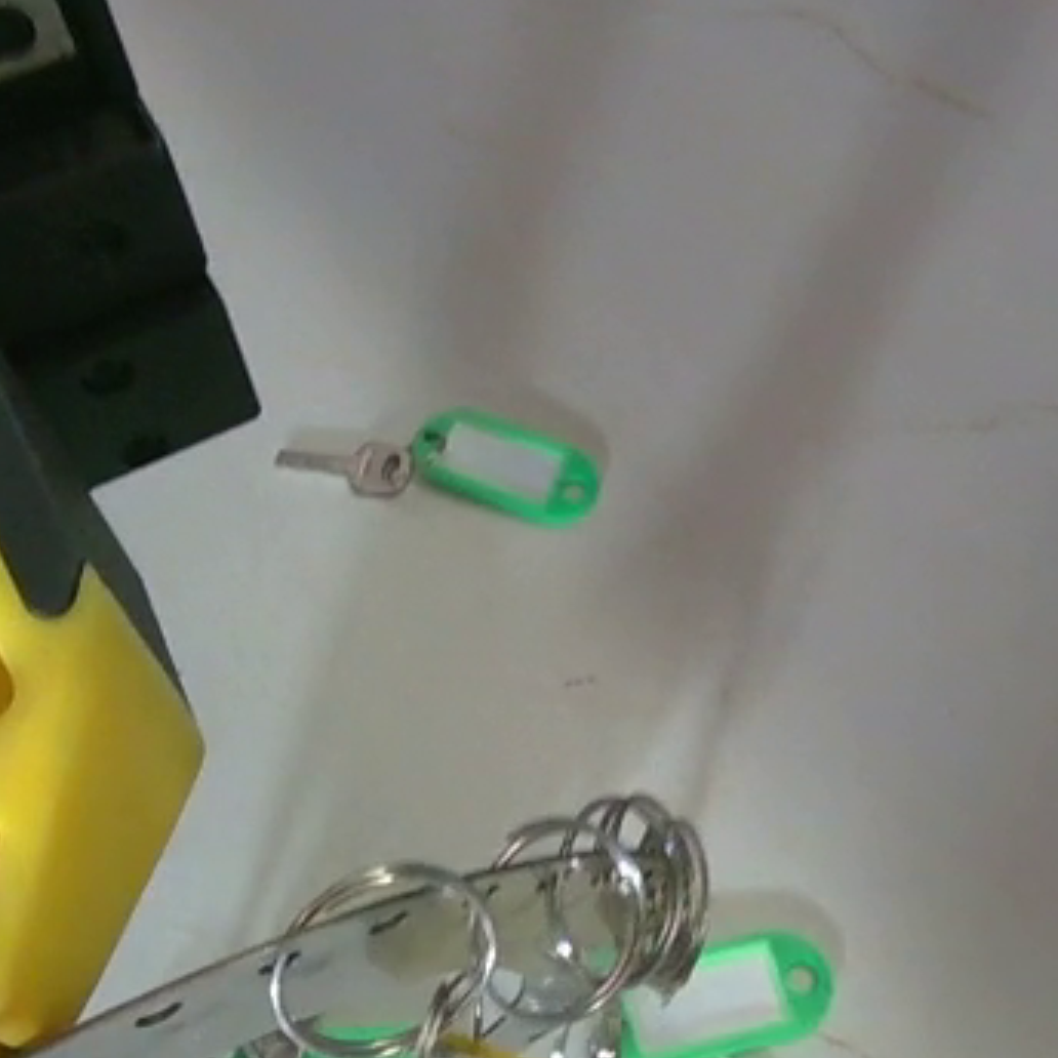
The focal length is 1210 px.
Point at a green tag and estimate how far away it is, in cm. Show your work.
Position in the image: (484, 456)
Opposite edges: (419, 434), (595, 499)
Apparent size = √((595 − 419)² + (499 − 434)²) = 188 px
Real size ≈ 4.9 cm
Depth = focal length × real size ÷ apparent size = 1210 × 4.9 ÷ 188 = 31.5 cm
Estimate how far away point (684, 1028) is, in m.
0.24
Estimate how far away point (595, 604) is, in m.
0.29
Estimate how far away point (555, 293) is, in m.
0.33
